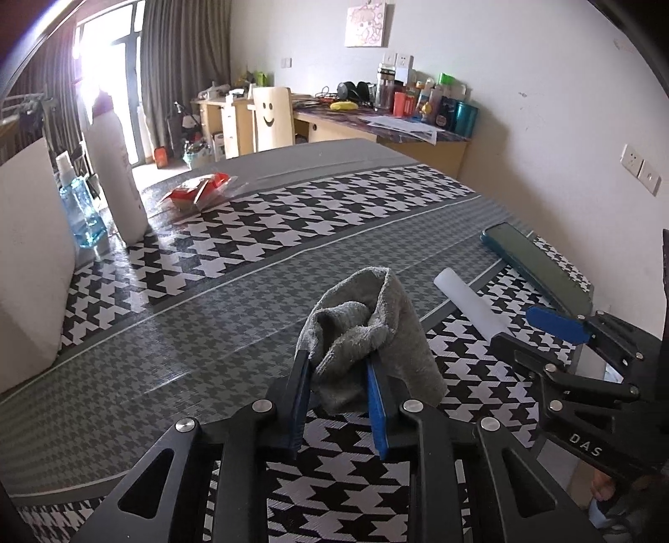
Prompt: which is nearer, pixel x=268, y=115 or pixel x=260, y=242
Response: Pixel x=260, y=242.

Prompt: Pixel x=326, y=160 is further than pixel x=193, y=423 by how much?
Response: 314 millimeters.

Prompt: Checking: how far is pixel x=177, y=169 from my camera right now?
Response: 2156 millimeters.

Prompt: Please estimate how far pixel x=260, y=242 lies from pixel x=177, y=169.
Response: 2826 millimeters.

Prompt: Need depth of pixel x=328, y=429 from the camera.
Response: 122 millimeters.

